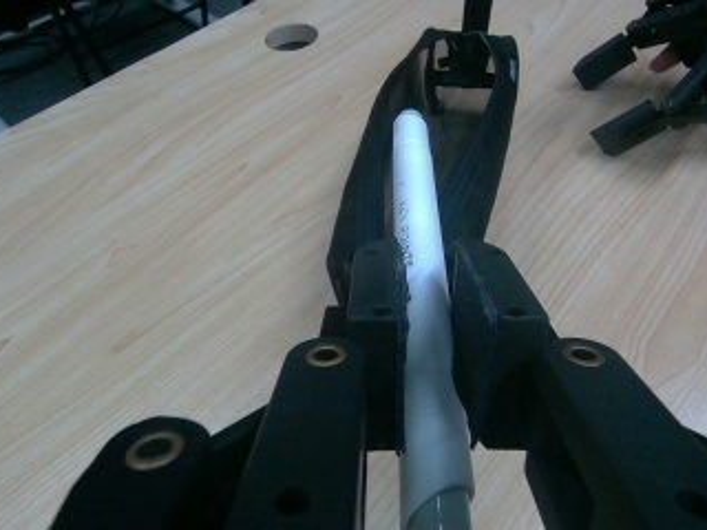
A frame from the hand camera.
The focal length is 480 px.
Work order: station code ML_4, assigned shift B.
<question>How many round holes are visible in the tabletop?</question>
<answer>There is one round hole in the tabletop.</answer>
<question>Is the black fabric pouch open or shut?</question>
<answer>The black pouch is open.</answer>
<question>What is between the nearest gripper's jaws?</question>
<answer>A long white tube is between the jaws.</answer>
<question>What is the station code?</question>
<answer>The station code is ML_4.</answer>
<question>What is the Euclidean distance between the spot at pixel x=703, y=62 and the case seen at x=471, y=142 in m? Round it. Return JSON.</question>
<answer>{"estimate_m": 0.16}</answer>
